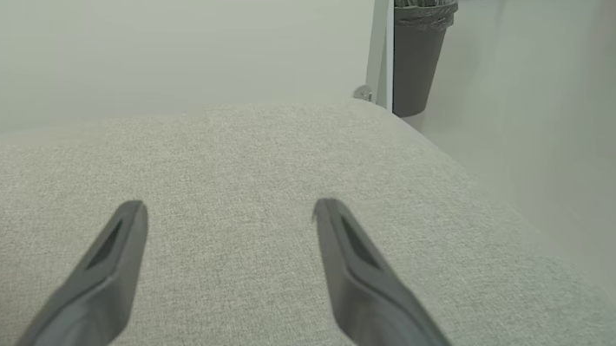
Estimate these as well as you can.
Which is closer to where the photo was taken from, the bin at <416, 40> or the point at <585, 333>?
The point at <585, 333>.

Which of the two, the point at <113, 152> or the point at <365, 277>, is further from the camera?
The point at <113, 152>.

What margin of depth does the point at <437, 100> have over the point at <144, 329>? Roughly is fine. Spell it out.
Fifty-one inches.

